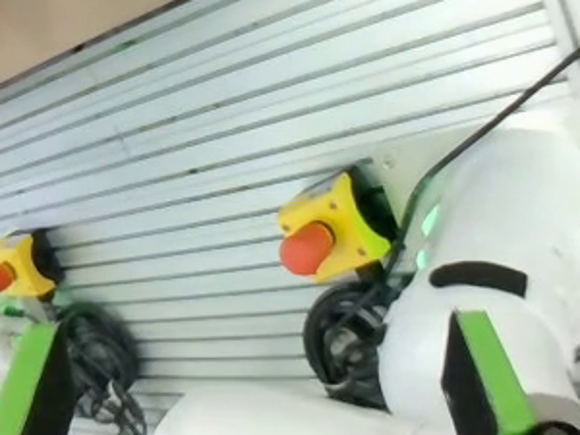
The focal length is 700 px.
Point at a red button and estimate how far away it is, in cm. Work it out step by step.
Location: (310, 244)
Edges: (289, 270), (322, 225)
Span in the image = √((322 − 289)² + (270 − 225)²) = 56 px
True span ≈ 4.8 cm
Distance from the camera = focal length × true span / span in the image = 700 × 4.8 / 56 = 60.0 cm
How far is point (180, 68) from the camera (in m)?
0.696
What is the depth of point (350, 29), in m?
0.589
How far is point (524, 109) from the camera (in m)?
0.531
